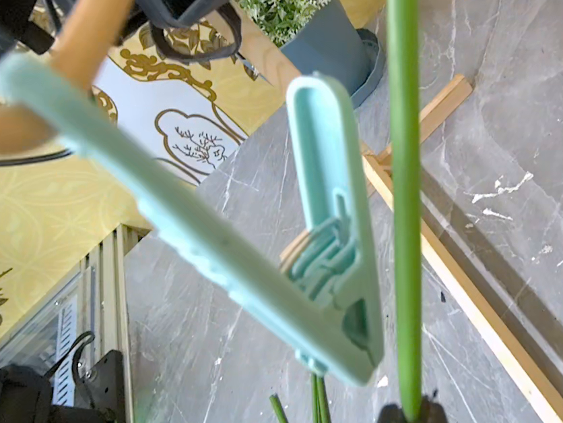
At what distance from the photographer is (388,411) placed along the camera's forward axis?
0.090 meters

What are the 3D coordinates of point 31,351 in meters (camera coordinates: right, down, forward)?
(-0.348, 0.186, 0.813)

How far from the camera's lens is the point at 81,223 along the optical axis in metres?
0.808

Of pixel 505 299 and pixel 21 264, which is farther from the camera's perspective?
pixel 21 264

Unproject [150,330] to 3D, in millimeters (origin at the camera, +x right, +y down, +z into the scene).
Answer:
(-151, 136, 647)

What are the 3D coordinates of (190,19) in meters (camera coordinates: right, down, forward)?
(-0.023, -0.050, 0.133)

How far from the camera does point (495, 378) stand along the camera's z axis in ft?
1.096

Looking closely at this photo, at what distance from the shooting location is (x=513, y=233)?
36.6 cm

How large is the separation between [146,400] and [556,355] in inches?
18.00

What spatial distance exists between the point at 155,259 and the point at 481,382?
1.630 feet

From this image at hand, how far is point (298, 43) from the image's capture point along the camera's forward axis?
1.632 feet

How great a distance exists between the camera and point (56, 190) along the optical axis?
2.500ft

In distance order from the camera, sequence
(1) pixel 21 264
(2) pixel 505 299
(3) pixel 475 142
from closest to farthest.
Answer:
(2) pixel 505 299 < (3) pixel 475 142 < (1) pixel 21 264

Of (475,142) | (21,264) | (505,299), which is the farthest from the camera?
(21,264)

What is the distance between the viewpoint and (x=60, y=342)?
765mm

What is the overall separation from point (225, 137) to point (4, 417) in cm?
42.0

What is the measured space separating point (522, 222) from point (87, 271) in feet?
2.207

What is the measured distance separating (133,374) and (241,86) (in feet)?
1.277

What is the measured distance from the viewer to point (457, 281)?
1.115 feet

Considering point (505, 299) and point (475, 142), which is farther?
point (475, 142)

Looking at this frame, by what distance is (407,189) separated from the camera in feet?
0.248
